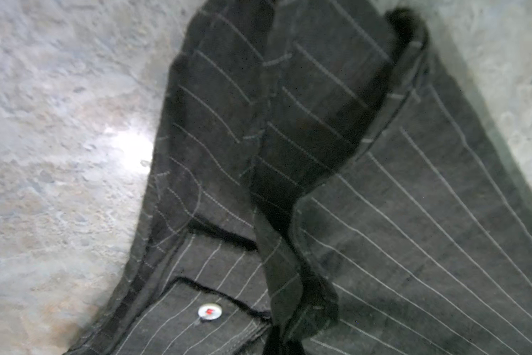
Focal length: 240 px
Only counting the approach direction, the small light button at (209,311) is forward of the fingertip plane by 2.3 cm.
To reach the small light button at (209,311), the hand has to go left.
